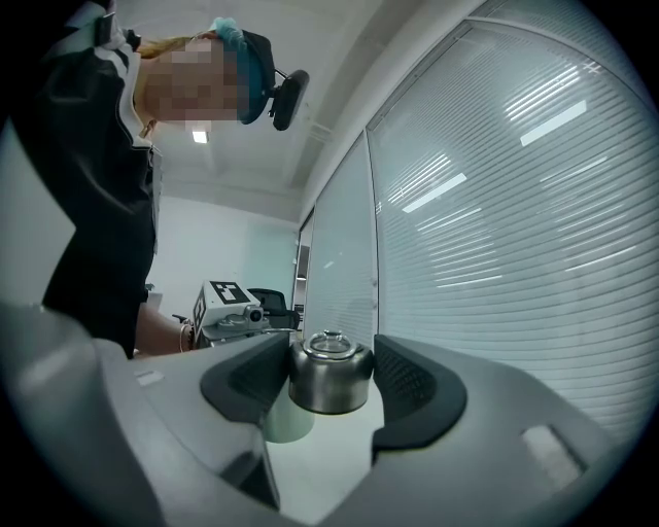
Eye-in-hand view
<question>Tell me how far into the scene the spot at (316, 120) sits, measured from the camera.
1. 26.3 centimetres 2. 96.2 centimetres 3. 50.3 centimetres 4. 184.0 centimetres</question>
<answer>4</answer>
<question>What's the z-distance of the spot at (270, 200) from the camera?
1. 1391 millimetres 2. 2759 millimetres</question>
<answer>2</answer>
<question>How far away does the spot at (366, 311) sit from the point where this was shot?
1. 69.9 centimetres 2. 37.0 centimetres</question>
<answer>1</answer>
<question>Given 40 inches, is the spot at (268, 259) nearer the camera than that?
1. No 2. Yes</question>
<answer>1</answer>
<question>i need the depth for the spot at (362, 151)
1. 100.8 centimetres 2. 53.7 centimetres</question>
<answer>1</answer>
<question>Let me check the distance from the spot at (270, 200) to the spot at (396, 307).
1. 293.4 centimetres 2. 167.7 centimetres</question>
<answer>1</answer>
